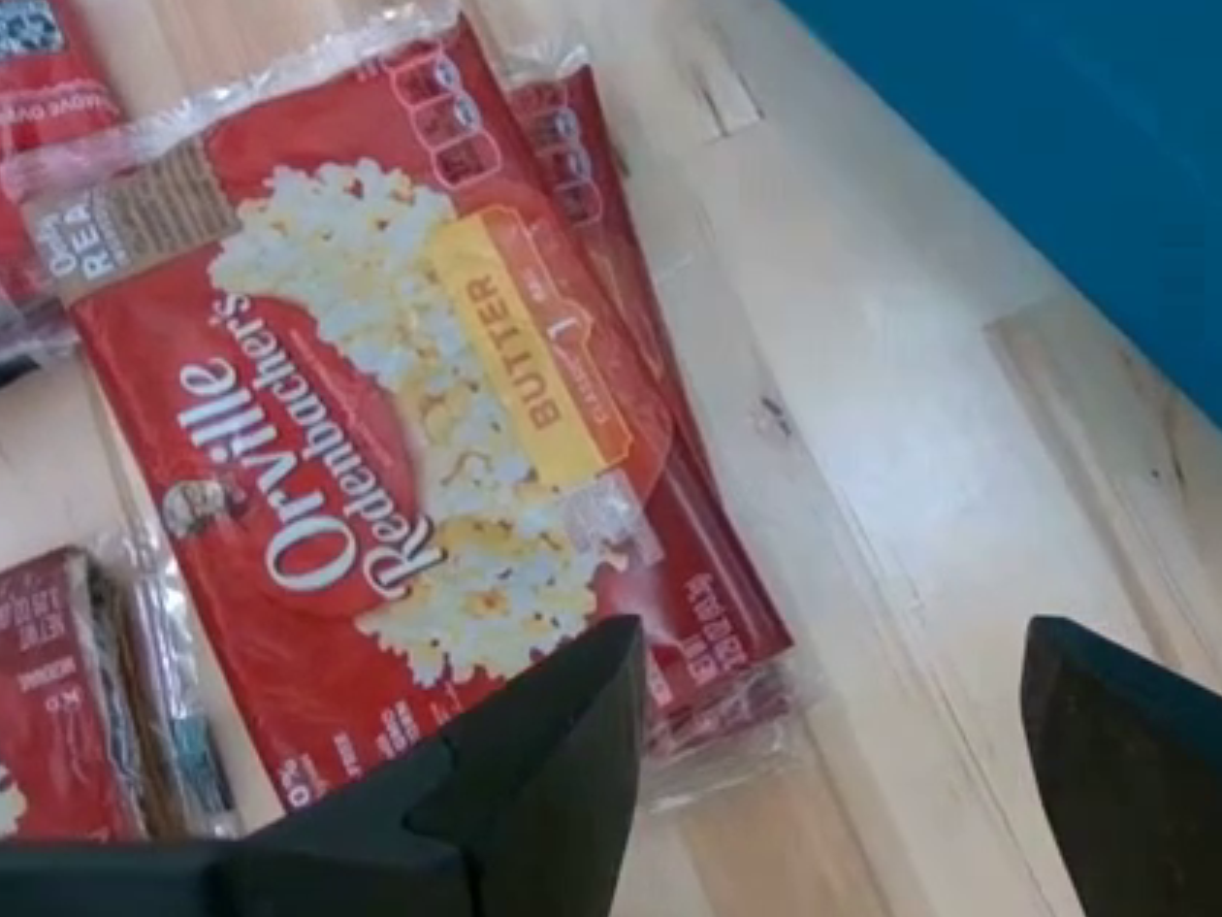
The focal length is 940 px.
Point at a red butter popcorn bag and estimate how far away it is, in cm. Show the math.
Location: (426, 478)
Opposite edges: (162, 517), (615, 318)
Apparent size = √((615 − 162)² + (517 − 318)²) = 495 px
Physical size ≈ 9.9 cm
Distance from the camera = focal length × physical size ÷ apparent size = 940 × 9.9 ÷ 495 = 18.8 cm
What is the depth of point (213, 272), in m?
0.195
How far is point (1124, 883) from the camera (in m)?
0.082
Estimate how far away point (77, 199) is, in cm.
19.8
